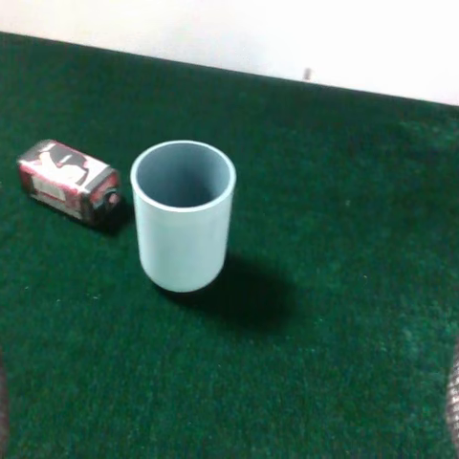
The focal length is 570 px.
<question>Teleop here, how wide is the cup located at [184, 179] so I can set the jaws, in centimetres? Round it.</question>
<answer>7 centimetres.</answer>
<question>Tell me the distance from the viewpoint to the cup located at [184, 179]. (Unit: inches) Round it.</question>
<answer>17 inches.</answer>
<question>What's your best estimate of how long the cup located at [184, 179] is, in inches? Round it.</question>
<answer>5 inches.</answer>
